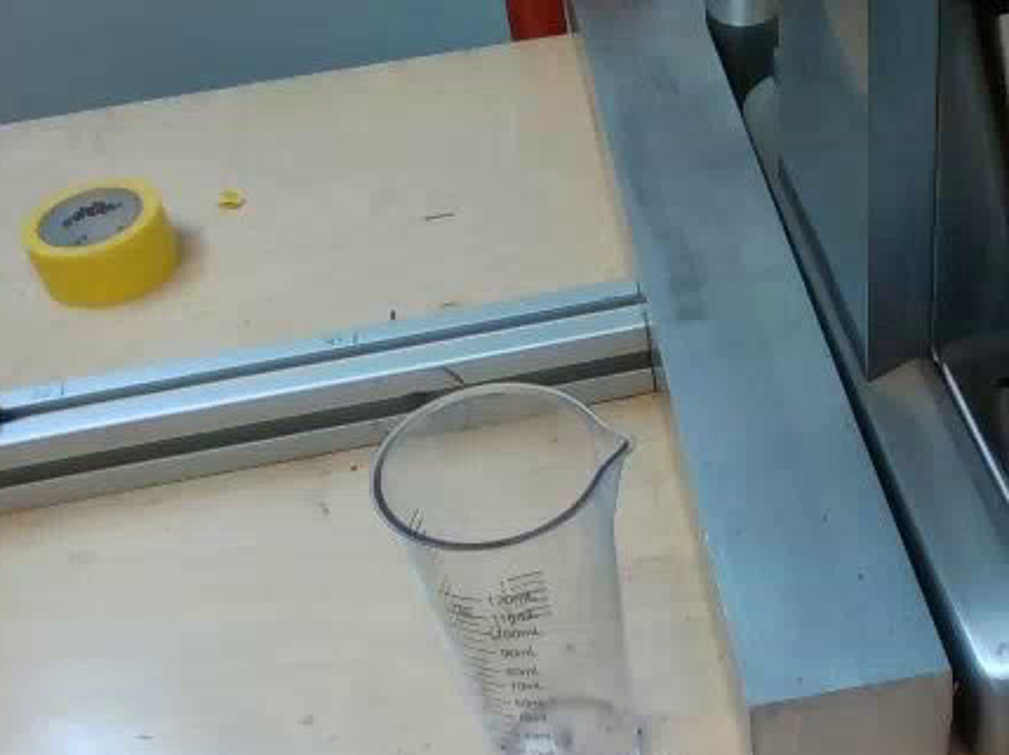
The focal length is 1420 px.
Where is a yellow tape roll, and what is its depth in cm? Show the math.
Location: (102, 245)
Edges: (36, 270), (165, 218)
Span in the image = √((165 - 36)² + (270 - 218)²) = 139 px
Actual span ≈ 5.4 cm
Distance from the camera = focal length · actual span / span in the image = 1420 · 5.4 / 139 = 55.2 cm
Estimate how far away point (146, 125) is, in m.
0.67
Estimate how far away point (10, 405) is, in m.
0.49
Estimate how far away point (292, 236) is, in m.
0.59
